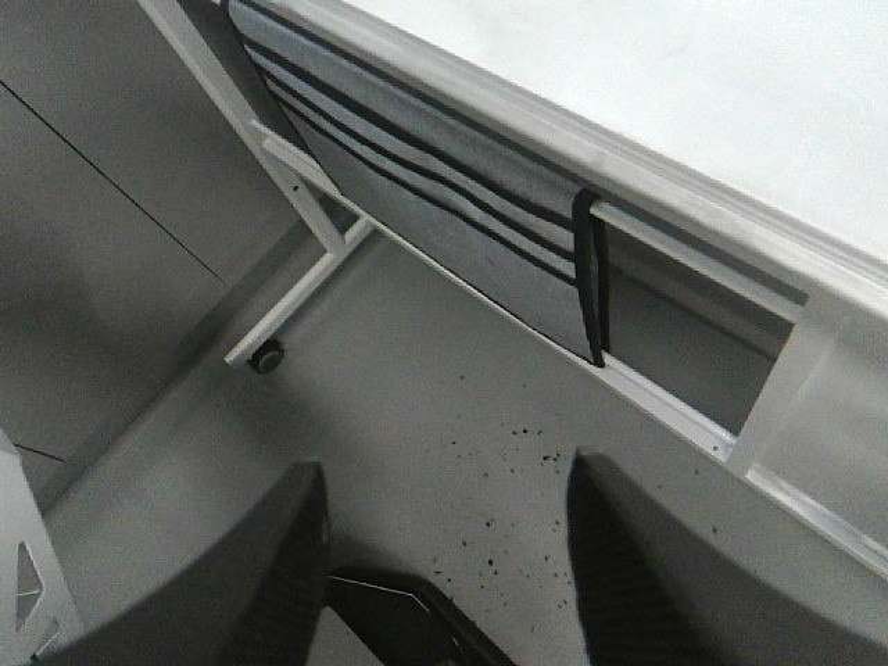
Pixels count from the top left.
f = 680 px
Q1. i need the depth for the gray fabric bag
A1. 20.5 inches

